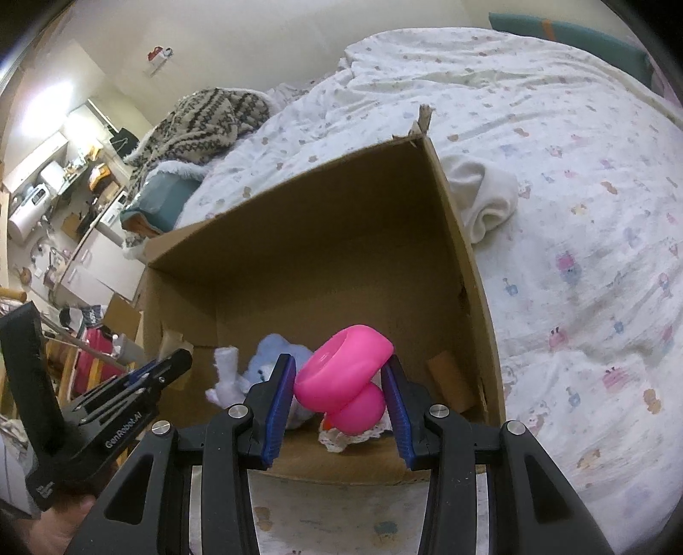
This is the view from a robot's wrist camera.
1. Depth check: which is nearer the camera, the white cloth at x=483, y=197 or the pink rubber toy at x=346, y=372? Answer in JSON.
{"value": "pink rubber toy"}
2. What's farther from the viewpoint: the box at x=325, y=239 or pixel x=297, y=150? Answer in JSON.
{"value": "pixel x=297, y=150"}
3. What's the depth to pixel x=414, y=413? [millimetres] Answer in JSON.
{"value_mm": 78}
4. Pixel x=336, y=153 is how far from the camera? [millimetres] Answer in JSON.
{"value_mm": 481}
